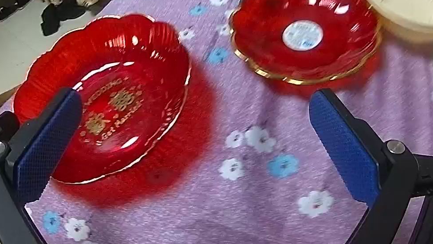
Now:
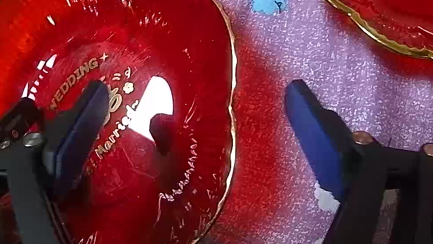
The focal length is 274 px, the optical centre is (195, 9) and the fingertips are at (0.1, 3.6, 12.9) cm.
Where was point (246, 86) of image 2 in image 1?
[197, 95]
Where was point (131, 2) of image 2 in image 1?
[146, 51]
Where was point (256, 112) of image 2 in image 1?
[201, 106]
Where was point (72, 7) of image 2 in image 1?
[109, 49]
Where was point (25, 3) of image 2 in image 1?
[79, 42]
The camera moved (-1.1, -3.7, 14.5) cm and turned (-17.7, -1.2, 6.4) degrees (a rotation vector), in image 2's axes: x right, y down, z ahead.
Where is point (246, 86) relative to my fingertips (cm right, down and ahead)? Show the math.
Same point in image 1: (197, 95)
Lens distortion: small
Without the rotation = (197, 95) rotated by (17.7, 1.2, -6.4) degrees = (207, 7)
Shift in y = 7 - 86 = -79 px
Pixels from centre = 7 - 9 = -2 px
Depth = (focal length * move down - pixels from centre * move ahead) / shift = (274 * (-3.7) - (-2) * 14.5) / (-79) = (-1013.8 - (-29)) / (-79) = -984.8 / (-79) = 12.5 cm
Right of the camera = (x - centre x) * depth / focal length = (246 - 195) * 12.5 / 274 = 2.3 cm
Down from the camera = (y - centre y) * depth / focal length = (86 - 9) * 12.5 / 274 = 3.5 cm
Offset = (right, down, depth) - fingertips = (2.3, 3.5, 12.5) - (0.1, 3.6, 12.9) = (2.2, -0.1, -0.4) cm
Between the fingers? maybe
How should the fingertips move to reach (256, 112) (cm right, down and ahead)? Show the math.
Same point in image 1: (201, 106)
Lens distortion: small
Without the rotation = (201, 106) rotated by (17.7, 1.2, -6.4) degrees = (212, 16)
Shift in y = 16 - 112 = -96 px
Pixels from centre = 16 - 9 = 7 px
Depth = (focal length * move down - pixels from centre * move ahead) / shift = (274 * (-3.7) - 7 * 14.5) / (-96) = (-1013.8 - 101.5) / (-96) = -1115.3 / (-96) = 11.6 cm
Right of the camera ~ 2.8 cm
Down from the camera ~ 4.7 cm
Offset = (right, down, depth) - fingertips = (2.8, 4.7, 11.6) - (0.1, 3.6, 12.9) = (2.7, 1.1, -1.3) cm
Between the fingers? maybe
